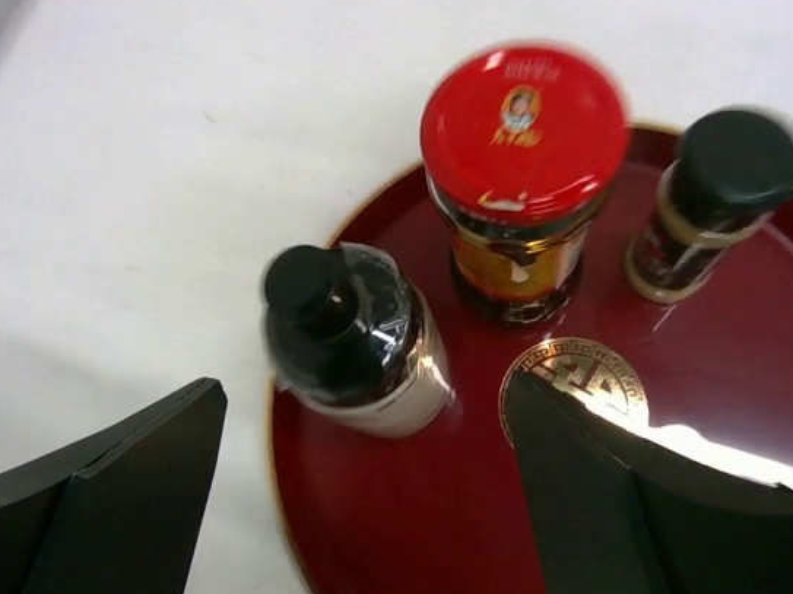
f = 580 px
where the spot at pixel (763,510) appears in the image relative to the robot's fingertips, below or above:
Below
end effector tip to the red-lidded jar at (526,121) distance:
10 cm
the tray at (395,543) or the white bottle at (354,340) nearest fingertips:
The white bottle
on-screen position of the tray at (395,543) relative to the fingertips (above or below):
Below
